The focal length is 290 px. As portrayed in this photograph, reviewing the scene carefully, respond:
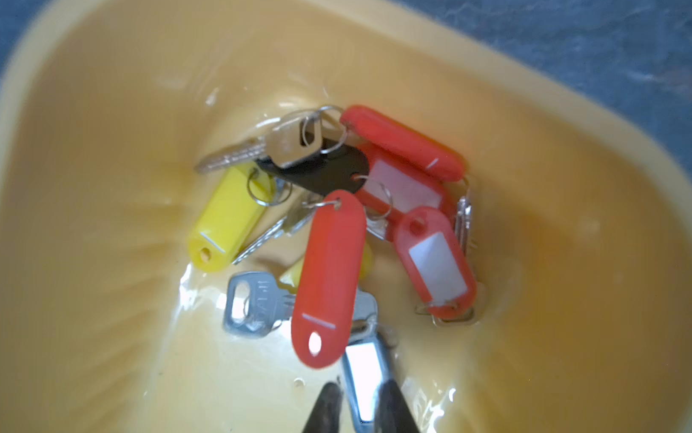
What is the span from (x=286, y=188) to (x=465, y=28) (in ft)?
0.31

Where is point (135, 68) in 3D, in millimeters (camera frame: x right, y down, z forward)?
(-54, -35, 77)

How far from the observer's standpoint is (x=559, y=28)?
112 millimetres

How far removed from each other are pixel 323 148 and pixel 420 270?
0.06 m

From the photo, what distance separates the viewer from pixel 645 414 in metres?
0.06

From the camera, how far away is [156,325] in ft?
0.44

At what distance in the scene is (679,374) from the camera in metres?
0.06

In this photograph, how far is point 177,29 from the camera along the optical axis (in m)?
0.07

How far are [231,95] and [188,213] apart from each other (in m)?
0.05

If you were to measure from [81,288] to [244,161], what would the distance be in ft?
0.21

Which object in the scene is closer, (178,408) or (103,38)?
(103,38)

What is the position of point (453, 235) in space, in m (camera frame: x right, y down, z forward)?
(0.042, 0.007, 0.110)

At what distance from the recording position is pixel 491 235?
0.11 m

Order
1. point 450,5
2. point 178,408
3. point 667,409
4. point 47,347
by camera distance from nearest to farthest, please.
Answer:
point 667,409 < point 47,347 < point 450,5 < point 178,408

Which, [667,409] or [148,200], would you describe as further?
[148,200]

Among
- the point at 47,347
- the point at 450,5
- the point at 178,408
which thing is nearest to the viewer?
the point at 47,347

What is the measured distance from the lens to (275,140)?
11.3 centimetres

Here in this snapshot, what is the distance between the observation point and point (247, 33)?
0.252 ft

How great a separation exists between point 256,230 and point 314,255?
0.05 metres

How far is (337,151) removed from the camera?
0.369 feet

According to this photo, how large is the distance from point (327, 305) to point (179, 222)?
79mm

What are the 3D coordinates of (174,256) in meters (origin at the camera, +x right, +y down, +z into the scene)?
(-0.074, 0.016, 0.128)

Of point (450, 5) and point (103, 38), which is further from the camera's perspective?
point (450, 5)
